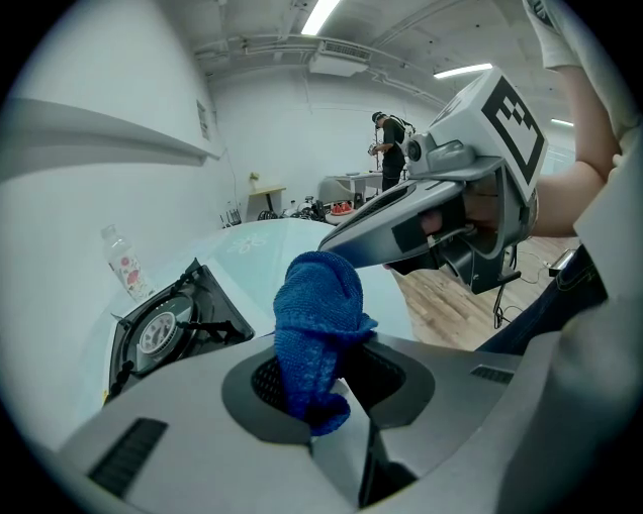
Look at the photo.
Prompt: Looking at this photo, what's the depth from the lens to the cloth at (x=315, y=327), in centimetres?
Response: Depth: 6.9 centimetres.

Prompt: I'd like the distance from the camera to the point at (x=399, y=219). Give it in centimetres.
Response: Somewhere near 8.1 centimetres.

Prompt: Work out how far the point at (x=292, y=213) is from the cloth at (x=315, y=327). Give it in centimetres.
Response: My estimate is 217.3 centimetres.

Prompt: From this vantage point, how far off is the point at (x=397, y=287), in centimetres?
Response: 26.6 centimetres from the camera.

